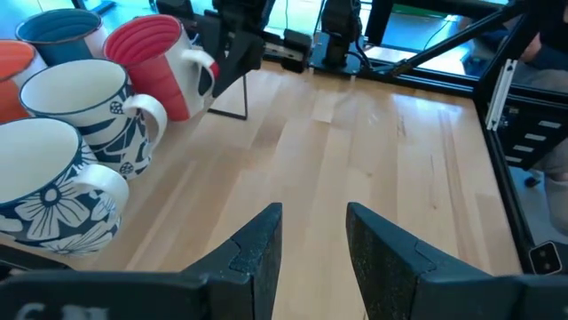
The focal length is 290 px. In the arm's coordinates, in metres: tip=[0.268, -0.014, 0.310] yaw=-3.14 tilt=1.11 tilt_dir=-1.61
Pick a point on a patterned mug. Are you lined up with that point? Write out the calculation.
Patterned mug: pixel (64, 195)
Where the gripper would land if lowered straight down: below the picture
Gap right in the picture: about -0.161 m
Gap up in the picture: about 0.058 m
Picture right, in the arm's axes = (cos(yaw), sin(yaw)) = (cos(-3.14), sin(-3.14)) = (-1.000, -0.002)
Picture up, in the arm's axes = (-sin(yaw), cos(yaw)) = (0.002, -1.000)
Move = gap right * picture right + gap up * picture up = -0.161 * (-1.000, -0.002) + 0.058 * (0.002, -1.000) = (0.161, -0.058) m
New position = tip + move = (0.268, -0.014) + (0.161, -0.058) = (0.429, -0.072) m
Length of the move = sqrt(0.161^2 + (-0.058)^2) = 0.171 m
Lined up (within 0.02 m)? 0.171 >= 0.02, so no
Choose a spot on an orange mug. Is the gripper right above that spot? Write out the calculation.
Orange mug: pixel (22, 63)
Where the gripper would land if lowered straight down: below the picture
Gap right in the picture: about -0.261 m
Gap up in the picture: about 0.193 m
Picture right, in the arm's axes = (cos(yaw), sin(yaw)) = (cos(-3.14), sin(-3.14)) = (-1.000, -0.002)
Picture up, in the arm's axes = (-sin(yaw), cos(yaw)) = (0.002, -1.000)
Move = gap right * picture right + gap up * picture up = -0.261 * (-1.000, -0.002) + 0.193 * (0.002, -1.000) = (0.261, -0.192) m
New position = tip + move = (0.268, -0.014) + (0.261, -0.192) = (0.529, -0.206) m
Length of the move = sqrt(0.261^2 + (-0.192)^2) = 0.324 m
Lined up (within 0.02 m)? 0.324 >= 0.02, so no
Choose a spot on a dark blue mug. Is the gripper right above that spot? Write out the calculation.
Dark blue mug: pixel (80, 43)
Where the gripper would land if lowered straight down: below the picture
Gap right in the picture: about -0.234 m
Gap up in the picture: about 0.246 m
Picture right, in the arm's axes = (cos(yaw), sin(yaw)) = (cos(-3.14), sin(-3.14)) = (-1.000, -0.002)
Picture up, in the arm's axes = (-sin(yaw), cos(yaw)) = (0.002, -1.000)
Move = gap right * picture right + gap up * picture up = -0.234 * (-1.000, -0.002) + 0.246 * (0.002, -1.000) = (0.234, -0.246) m
New position = tip + move = (0.268, -0.014) + (0.234, -0.246) = (0.502, -0.260) m
Length of the move = sqrt(0.234^2 + (-0.246)^2) = 0.340 m
Lined up (within 0.02 m)? 0.340 >= 0.02, so no
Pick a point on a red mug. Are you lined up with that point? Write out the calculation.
Red mug: pixel (148, 44)
Where the gripper would land if lowered straight down: below the picture
Gap right in the picture: about -0.167 m
Gap up in the picture: about 0.263 m
Picture right, in the arm's axes = (cos(yaw), sin(yaw)) = (cos(-3.14), sin(-3.14)) = (-1.000, -0.002)
Picture up, in the arm's axes = (-sin(yaw), cos(yaw)) = (0.002, -1.000)
Move = gap right * picture right + gap up * picture up = -0.167 * (-1.000, -0.002) + 0.263 * (0.002, -1.000) = (0.168, -0.263) m
New position = tip + move = (0.268, -0.014) + (0.168, -0.263) = (0.436, -0.277) m
Length of the move = sqrt(0.168^2 + (-0.263)^2) = 0.312 m
Lined up (within 0.02 m)? 0.312 >= 0.02, so no
